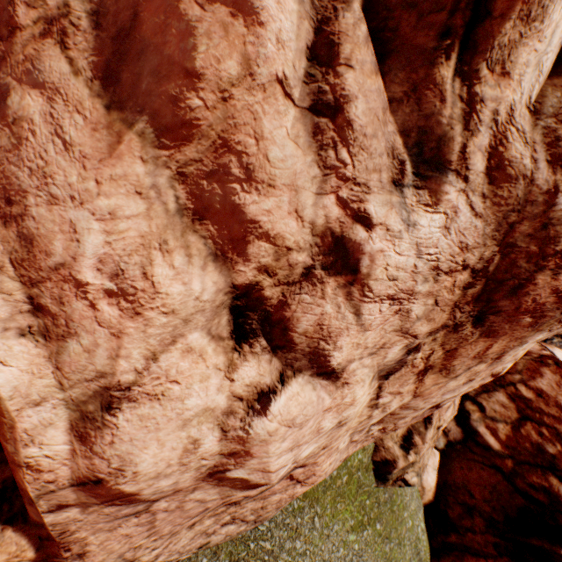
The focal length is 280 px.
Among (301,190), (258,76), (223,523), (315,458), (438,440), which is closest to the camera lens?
(258,76)

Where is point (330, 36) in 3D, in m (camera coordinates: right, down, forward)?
(0.25, -1.25, 1.44)

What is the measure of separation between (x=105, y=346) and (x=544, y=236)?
274 cm

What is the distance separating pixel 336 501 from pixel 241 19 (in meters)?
4.80

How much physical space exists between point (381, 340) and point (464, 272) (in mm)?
719

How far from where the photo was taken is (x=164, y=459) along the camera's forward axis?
5.65 ft

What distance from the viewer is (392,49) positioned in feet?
5.39

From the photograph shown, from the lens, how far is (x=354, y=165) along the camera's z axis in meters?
1.59

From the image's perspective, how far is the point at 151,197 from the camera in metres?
1.48

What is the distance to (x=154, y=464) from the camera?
1713 millimetres

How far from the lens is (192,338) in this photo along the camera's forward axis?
164cm

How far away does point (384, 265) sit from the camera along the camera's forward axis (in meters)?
1.72

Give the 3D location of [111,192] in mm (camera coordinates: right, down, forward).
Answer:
(-859, -449, 1429)

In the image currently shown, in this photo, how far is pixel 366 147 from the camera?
1.58 m

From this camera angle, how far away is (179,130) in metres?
1.38

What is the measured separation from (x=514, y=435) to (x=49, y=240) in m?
7.18

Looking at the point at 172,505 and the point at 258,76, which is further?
the point at 172,505

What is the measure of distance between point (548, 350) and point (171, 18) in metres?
9.09

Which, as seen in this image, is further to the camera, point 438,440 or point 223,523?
point 438,440

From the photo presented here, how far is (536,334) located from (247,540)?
3629 millimetres

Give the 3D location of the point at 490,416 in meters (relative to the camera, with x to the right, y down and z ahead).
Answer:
(3.98, 2.58, 5.34)

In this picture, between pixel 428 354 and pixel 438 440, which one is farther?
pixel 438 440

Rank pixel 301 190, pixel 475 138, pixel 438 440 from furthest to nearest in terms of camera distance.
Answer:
pixel 438 440 > pixel 475 138 > pixel 301 190
